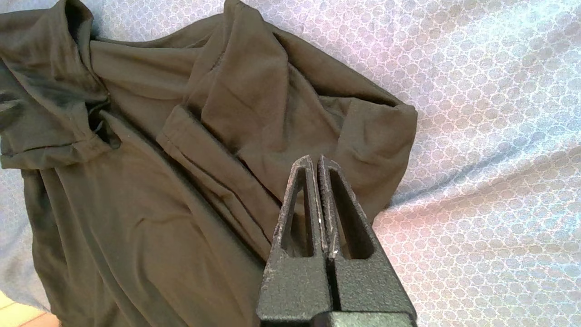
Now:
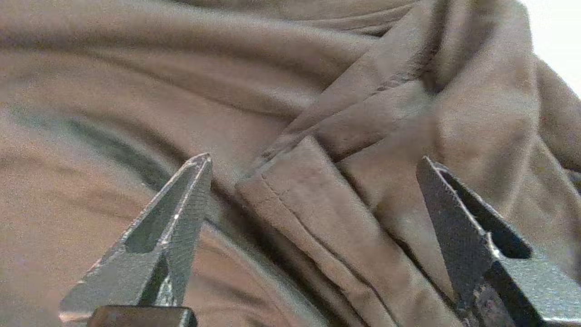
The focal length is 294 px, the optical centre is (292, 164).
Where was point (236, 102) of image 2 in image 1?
[156, 95]
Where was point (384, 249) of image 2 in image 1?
[227, 162]
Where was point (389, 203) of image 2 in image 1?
[229, 136]
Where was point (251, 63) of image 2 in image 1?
[159, 73]
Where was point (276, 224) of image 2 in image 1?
[169, 153]
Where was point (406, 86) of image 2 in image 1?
[216, 66]
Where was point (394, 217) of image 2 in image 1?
[233, 144]
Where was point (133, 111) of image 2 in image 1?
[118, 111]
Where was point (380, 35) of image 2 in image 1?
[204, 45]
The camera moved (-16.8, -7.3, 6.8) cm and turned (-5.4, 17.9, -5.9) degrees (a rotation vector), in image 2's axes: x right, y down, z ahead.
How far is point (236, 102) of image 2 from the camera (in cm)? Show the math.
Match in image 1: (156, 95)
Lens distortion: small
With the camera's turn undone = (156, 95) rotated by (5.4, -17.9, 5.9) degrees = (25, 21)
Disparity in x = 25 - 236 = -211 px
Pixels from centre = 25 - 292 = -267 px
Depth = (focal length * move right - pixels from centre * move ahead) / disparity = (294 * (-16.8) - (-267) * 6.8) / (-211) = (-4939.2 - (-1815.6)) / (-211) = -3123.6 / (-211) = 14.8 cm
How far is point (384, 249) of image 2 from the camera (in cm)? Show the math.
Match in image 1: (227, 162)
Lens distortion: small
With the camera's turn undone = (227, 162) rotated by (5.4, -17.9, 5.9) degrees = (121, 119)
Disparity in x = 121 - 384 = -263 px
Pixels from centre = 121 - 292 = -171 px
Depth = (focal length * move right - pixels from centre * move ahead) / disparity = (294 * (-16.8) - (-171) * 6.8) / (-263) = (-4939.2 - (-1162.8)) / (-263) = -3776.4 / (-263) = 14.4 cm
